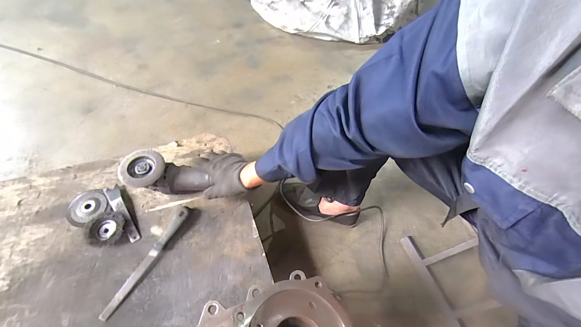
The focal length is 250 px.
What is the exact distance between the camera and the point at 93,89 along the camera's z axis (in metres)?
1.042

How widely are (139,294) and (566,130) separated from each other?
69.3 centimetres

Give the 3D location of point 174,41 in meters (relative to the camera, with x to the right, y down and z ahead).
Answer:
(-0.587, -0.621, 1.271)

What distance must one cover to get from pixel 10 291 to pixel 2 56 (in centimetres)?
123.5

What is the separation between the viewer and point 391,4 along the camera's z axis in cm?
130.7

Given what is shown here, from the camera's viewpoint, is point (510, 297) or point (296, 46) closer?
point (510, 297)

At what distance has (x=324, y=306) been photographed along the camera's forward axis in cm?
34.9

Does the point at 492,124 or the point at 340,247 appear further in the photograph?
the point at 340,247

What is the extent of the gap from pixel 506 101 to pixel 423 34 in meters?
0.107

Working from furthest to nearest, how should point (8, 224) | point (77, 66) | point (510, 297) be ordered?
point (77, 66), point (8, 224), point (510, 297)

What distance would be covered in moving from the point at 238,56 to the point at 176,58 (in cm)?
28.7

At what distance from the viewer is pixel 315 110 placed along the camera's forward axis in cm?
41.6

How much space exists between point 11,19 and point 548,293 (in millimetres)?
2131

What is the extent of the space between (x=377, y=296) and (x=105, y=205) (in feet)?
2.392

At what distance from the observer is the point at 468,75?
0.218 m

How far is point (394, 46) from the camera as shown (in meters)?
0.298

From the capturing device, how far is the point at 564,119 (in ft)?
0.630

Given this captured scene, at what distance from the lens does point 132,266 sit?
0.553 meters

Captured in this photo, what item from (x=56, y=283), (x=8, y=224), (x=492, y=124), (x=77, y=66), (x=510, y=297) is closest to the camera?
(x=492, y=124)

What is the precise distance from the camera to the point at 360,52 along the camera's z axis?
131.0 cm

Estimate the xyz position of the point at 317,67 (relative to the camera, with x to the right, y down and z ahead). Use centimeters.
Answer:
(13.0, -46.3, 121.3)

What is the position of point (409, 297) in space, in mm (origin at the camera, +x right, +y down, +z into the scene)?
(321, 361, 676)

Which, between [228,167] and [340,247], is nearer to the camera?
[228,167]
